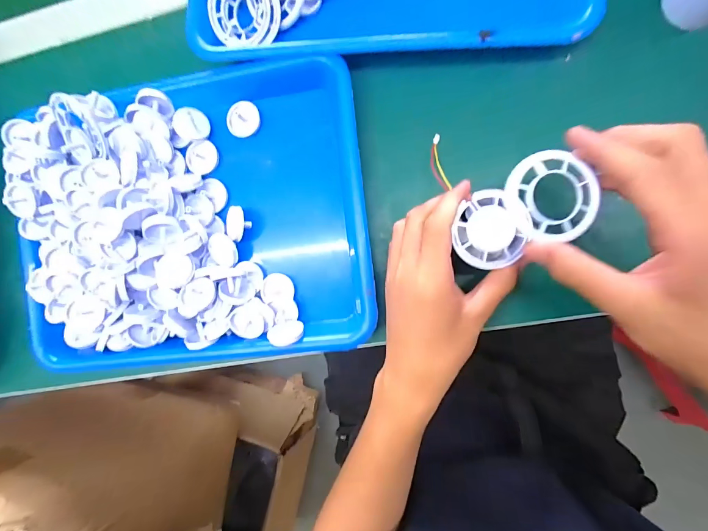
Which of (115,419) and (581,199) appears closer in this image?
(581,199)

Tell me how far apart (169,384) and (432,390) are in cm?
76.3

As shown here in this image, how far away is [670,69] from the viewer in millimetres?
301

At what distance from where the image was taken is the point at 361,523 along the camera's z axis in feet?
0.96

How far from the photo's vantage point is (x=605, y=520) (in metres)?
0.28

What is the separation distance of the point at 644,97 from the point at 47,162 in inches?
21.98

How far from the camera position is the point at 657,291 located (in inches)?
7.07

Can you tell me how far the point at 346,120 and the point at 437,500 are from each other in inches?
13.78

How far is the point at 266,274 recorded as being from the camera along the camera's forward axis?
32.0 cm

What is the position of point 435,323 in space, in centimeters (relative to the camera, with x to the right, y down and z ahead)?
(5.7, 4.0, 23.9)

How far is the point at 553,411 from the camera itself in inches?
15.12

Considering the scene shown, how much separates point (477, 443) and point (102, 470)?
0.52 meters

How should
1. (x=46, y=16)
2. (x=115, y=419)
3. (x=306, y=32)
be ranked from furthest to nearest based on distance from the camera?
(x=115, y=419)
(x=46, y=16)
(x=306, y=32)

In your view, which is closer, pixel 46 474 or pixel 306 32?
pixel 306 32

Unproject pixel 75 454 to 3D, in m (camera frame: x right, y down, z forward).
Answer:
(-0.384, 0.261, 0.474)

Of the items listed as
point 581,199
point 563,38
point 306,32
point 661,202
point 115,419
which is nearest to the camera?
point 661,202

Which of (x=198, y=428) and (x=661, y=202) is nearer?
(x=661, y=202)

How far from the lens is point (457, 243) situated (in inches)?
9.78

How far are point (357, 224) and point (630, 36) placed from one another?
30.4cm

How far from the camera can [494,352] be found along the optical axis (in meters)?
0.44

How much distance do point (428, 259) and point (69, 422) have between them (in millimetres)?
556

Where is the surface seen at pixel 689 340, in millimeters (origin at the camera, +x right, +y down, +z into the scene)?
(173, 39, 177)

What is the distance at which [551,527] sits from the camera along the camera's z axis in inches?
11.04
